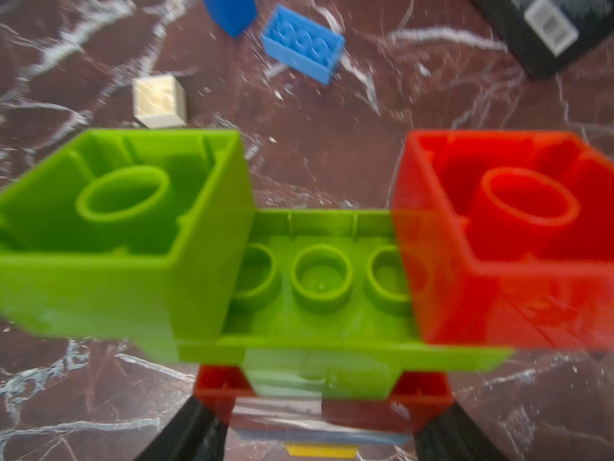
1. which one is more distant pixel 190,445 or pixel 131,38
I'd go with pixel 131,38.
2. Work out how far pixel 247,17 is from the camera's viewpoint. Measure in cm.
Around 23.4 centimetres.
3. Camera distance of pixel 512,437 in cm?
Pixel 512,437 sits about 20.5 centimetres away.
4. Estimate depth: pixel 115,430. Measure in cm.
Around 21.6 centimetres.
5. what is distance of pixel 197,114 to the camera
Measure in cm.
It's 23.9 centimetres away.
